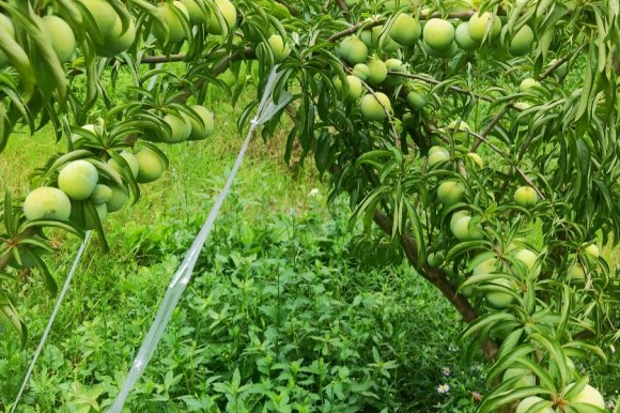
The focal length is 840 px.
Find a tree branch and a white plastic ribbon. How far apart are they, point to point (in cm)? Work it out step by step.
Tree branch: pixel (428, 270), depth ≈ 136.3 cm
White plastic ribbon: pixel (49, 321), depth ≈ 148.7 cm
Difference across the image ≈ 66.5 cm
Depth difference = 148.7 - 136.3 = 12.4 cm
Straight-line distance = √(difference across the image² + depth difference²) = √(66.5² + 12.4²) = 67.6 cm
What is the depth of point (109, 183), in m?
0.909
